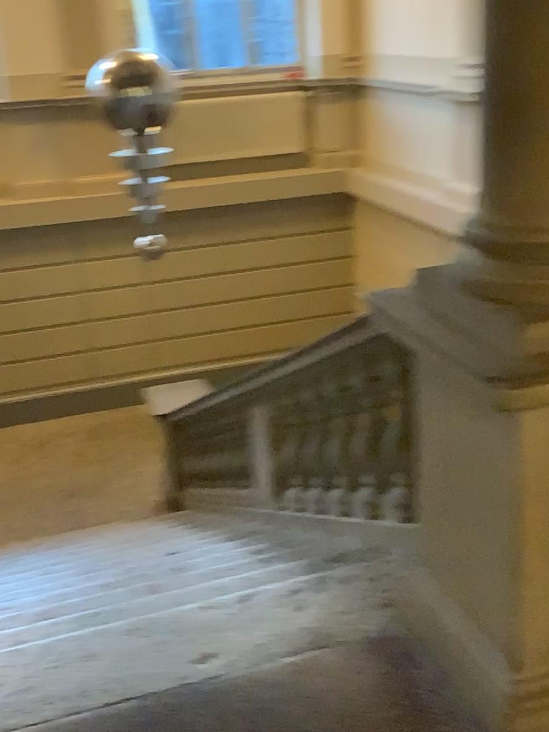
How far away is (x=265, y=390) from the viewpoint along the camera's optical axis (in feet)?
13.1

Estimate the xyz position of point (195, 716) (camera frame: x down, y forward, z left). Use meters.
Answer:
(0.82, 2.34, 0.18)

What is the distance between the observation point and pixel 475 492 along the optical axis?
207 cm

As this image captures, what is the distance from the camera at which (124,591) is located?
336 cm

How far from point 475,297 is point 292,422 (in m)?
2.08

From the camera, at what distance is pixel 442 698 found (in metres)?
2.28

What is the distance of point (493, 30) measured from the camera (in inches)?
72.2

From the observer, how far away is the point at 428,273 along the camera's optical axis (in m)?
2.13

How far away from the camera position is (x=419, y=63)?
2.04 meters

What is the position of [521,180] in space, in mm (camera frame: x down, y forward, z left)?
(-364, 1918, -485)

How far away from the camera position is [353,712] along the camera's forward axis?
91.1 inches

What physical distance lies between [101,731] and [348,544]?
1.31 m

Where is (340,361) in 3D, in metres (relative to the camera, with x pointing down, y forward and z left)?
(-0.01, 3.32, -0.22)

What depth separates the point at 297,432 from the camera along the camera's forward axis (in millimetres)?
3984

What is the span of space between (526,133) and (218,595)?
1665 millimetres
